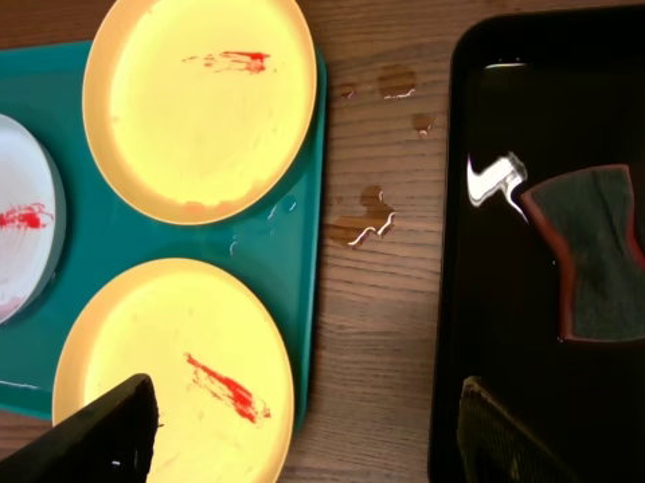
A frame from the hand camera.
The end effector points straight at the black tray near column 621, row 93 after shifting 179 millimetres right and 45 millimetres up.
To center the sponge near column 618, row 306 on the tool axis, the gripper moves 156 millimetres right and 49 millimetres down.
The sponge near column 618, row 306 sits 199 millimetres from the gripper's fingertips.
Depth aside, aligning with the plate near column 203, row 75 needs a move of 76 millimetres left and 48 millimetres up.
